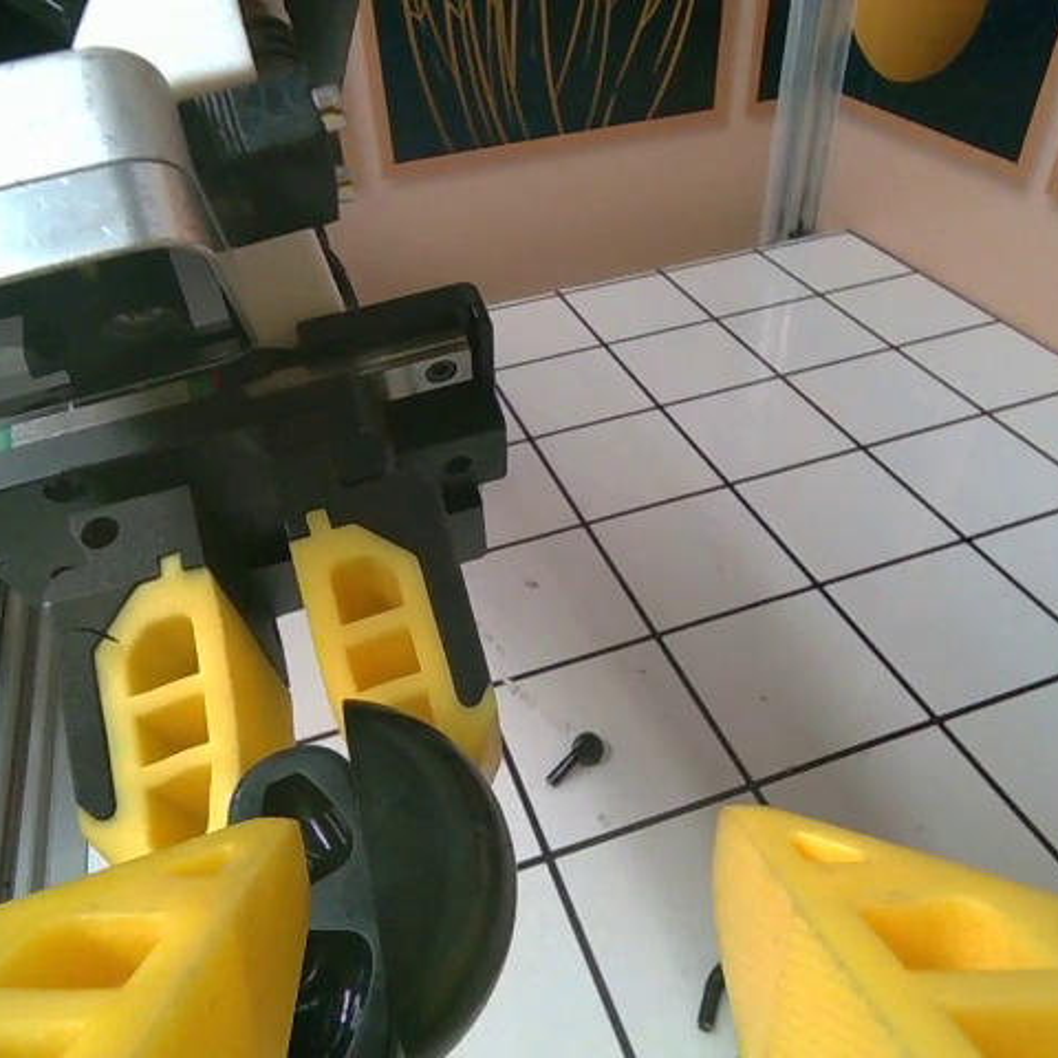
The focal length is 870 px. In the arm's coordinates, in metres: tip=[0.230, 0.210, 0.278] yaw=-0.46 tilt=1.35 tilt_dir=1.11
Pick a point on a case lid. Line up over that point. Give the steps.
Case lid: at (422, 882)
Where the gripper would land: (508, 913)
Offset right in the picture ≈ -0.010 m
Offset up in the picture ≈ 0.004 m
Picture right, in the arm's axes = (cos(yaw), sin(yaw)) = (cos(-0.46), sin(-0.46)) = (0.896, -0.444)
Picture up, in the arm's axes = (-sin(yaw), cos(yaw)) = (0.444, 0.896)
Move = offset right × picture right + offset up × picture up = -0.010 × (0.896, -0.444) + 0.004 × (0.444, 0.896) = (-0.007, 0.008) m
New position = tip + move = (0.230, 0.210) + (-0.007, 0.008) = (0.223, 0.218) m
Length of the move = √((-0.007)² + 0.008²) = 0.011 m
Lined up before moving (within 0.02 m)? 0.011 < 0.02, so yes
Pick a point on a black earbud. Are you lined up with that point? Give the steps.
Black earbud: at (576, 757)
Where the gripper would land: (508, 913)
Offset right in the picture ≈ 0.030 m
Offset up in the picture ≈ 0.201 m
Picture right, in the arm's axes = (cos(yaw), sin(yaw)) = (cos(-0.46), sin(-0.46)) = (0.896, -0.444)
Picture up, in the arm's axes = (-sin(yaw), cos(yaw)) = (0.444, 0.896)
Move = offset right × picture right + offset up × picture up = 0.030 × (0.896, -0.444) + 0.201 × (0.444, 0.896) = (0.116, 0.167) m
New position = tip + move = (0.230, 0.210) + (0.116, 0.167) = (0.346, 0.377) m
Length of the move = √(0.116² + 0.167²) = 0.203 m
Lined up (within 0.02 m)? 0.203 ≥ 0.02, so no
